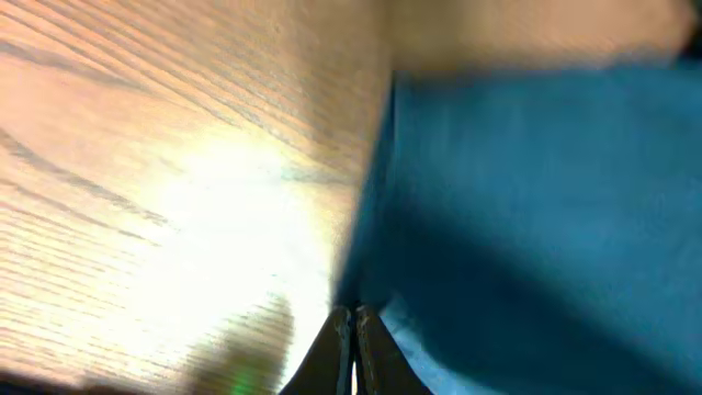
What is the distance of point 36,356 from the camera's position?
0.23 meters

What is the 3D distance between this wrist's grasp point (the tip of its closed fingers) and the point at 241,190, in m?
0.15

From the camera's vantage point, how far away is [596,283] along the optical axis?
26.8 cm

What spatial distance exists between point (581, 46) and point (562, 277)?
16.3 centimetres

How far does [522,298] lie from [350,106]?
18.6 cm

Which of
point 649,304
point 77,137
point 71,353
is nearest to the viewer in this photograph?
point 77,137

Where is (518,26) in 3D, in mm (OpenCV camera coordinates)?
(107, -111, 229)

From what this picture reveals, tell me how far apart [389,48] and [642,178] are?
206 mm

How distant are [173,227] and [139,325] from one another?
0.07 metres

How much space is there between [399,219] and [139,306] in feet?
0.59

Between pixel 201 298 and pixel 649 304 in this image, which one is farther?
pixel 649 304

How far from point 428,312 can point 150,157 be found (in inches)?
8.16

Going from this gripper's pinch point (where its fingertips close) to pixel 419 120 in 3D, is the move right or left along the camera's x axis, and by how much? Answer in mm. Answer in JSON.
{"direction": "right", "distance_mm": 43}

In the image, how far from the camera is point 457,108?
0.23 metres

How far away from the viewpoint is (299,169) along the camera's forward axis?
8.94 inches

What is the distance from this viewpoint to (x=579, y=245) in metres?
0.26

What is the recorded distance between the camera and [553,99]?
23.7 cm

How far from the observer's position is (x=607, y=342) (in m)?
0.28

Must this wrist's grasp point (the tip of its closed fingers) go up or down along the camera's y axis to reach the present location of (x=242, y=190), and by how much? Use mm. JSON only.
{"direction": "up", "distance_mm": 39}

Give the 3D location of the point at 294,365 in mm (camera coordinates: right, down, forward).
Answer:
(-42, 119, 252)

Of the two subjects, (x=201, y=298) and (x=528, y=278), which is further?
(x=528, y=278)

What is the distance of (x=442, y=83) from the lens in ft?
0.75

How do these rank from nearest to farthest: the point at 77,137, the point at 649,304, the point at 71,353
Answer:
1. the point at 77,137
2. the point at 71,353
3. the point at 649,304

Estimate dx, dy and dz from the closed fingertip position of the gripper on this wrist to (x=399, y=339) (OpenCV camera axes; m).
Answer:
(0.033, 0.065, 0.154)

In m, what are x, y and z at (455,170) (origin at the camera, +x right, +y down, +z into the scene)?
(0.068, -0.018, 0.237)

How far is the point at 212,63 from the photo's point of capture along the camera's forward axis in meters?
0.21
